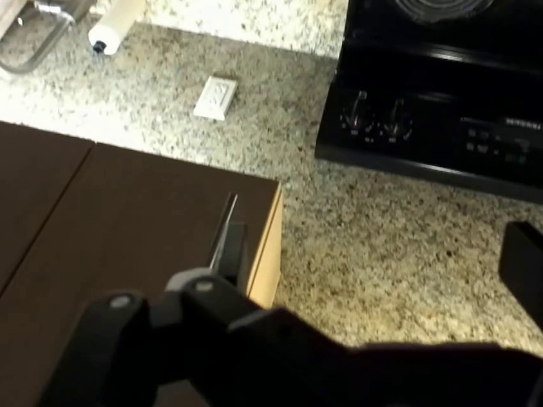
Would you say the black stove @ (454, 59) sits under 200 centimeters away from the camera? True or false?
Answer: true
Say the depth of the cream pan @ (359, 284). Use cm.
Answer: not in view
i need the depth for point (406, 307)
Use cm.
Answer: 86.2 centimeters
